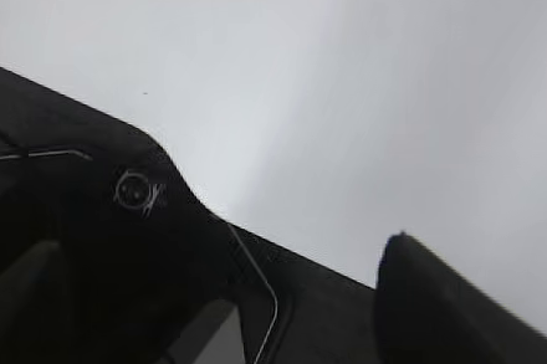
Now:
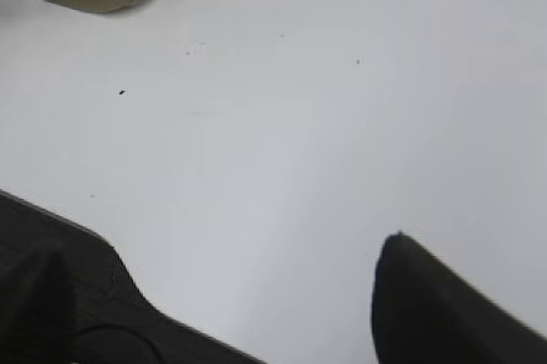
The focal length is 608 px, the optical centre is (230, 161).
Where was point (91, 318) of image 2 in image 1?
hidden
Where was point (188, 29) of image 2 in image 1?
out of view
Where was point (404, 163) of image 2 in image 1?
[515, 45]
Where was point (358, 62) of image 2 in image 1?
out of view
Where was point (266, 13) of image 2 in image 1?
out of view
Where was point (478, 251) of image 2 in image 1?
out of view
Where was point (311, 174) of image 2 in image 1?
[396, 63]
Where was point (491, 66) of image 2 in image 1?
out of view
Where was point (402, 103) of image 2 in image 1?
out of view
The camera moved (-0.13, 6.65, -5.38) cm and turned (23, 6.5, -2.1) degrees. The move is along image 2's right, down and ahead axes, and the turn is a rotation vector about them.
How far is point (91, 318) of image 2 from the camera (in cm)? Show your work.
Match in image 1: hidden, so can't triangulate
Depth by eye: about 105.4 cm
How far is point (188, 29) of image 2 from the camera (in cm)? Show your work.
Match in image 1: out of view, so can't triangulate
Depth by eye: about 38.3 cm
